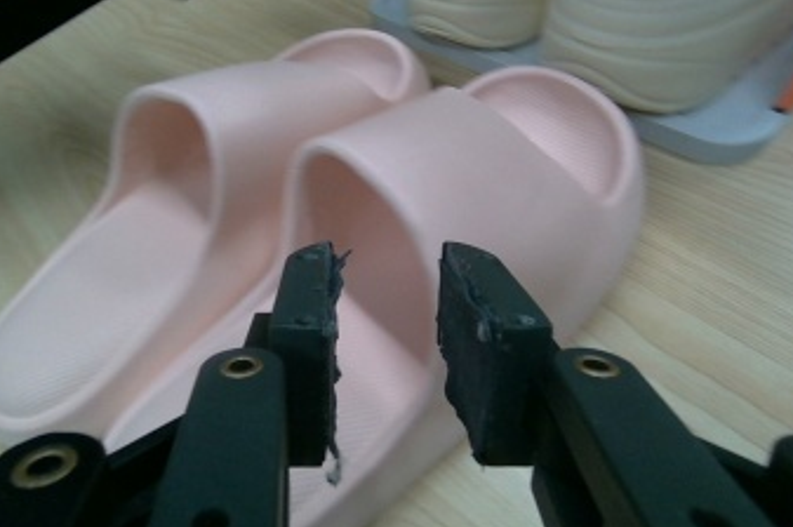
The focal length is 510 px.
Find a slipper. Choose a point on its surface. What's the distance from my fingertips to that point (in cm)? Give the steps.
Where the fingertips would meet: pixel (387, 288), depth ≈ 11.2 cm
Slipper: pixel (165, 252), depth ≈ 22.9 cm
Forward = object depth − fingertip depth = 22.9 − 11.2 = 11.7 cm
Right of the fingertips ≈ -9.0 cm
Down from the fingertips ≈ -0.9 cm
Distance = √(forward² + right² + down²) = √(11.7² + (-9.0)² + (-0.9)²) = 14.8 cm
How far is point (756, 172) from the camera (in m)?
0.217
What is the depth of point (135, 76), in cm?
37.3
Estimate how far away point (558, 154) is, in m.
0.212
